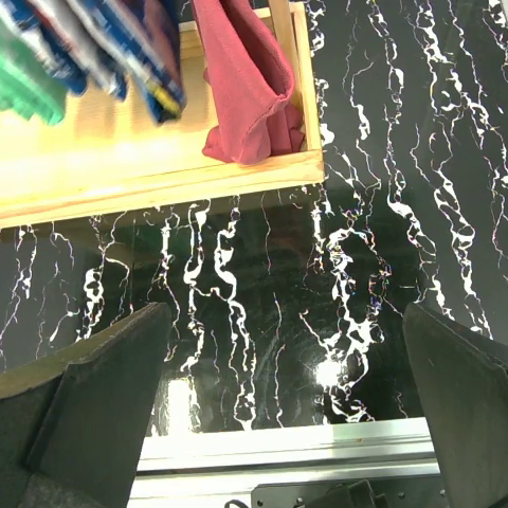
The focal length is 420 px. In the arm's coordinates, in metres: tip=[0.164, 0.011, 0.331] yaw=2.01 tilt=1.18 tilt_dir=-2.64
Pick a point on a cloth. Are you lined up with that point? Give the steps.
Cloth: pixel (251, 78)
Spot straight below the gripper: (329, 363)
Offset right in the image ~ -0.036 m
Offset up in the image ~ 0.175 m
Image right, in the arm's axes = (cos(yaw), sin(yaw)) = (cos(2.01), sin(2.01)) = (-0.425, 0.905)
Image up, in the arm's axes = (-sin(yaw), cos(yaw)) = (-0.905, -0.425)
Move = offset right * image right + offset up * image up = -0.036 * (-0.425, 0.905) + 0.175 * (-0.905, -0.425) = (-0.143, -0.107) m
New position = tip + move = (0.164, 0.011) + (-0.143, -0.107) = (0.021, -0.096) m
Distance to move = sqrt((-0.143)**2 + (-0.107)**2) = 0.179 m
Lined up (within 0.02 m)? 0.179 >= 0.02, so no
